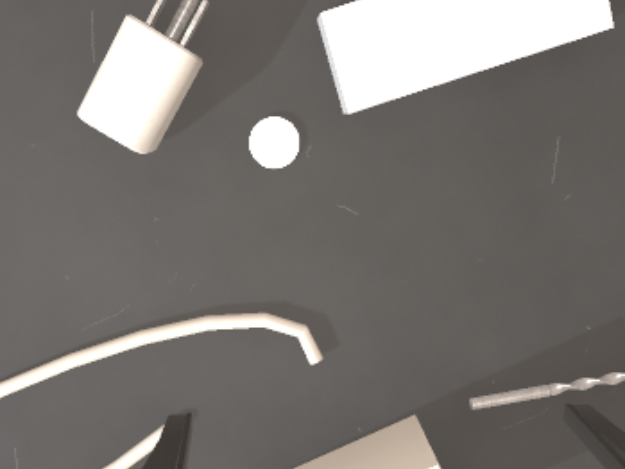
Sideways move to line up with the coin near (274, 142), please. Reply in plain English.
Close to 0.018 m to the left.
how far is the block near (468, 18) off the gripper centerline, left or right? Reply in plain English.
Close to 0.045 m to the right.
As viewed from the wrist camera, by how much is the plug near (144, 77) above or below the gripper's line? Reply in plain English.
Should be 0.068 m up.
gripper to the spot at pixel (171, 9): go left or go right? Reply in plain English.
Confirmed: left.
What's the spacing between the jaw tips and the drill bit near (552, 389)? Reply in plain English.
Something like 0.163 m.
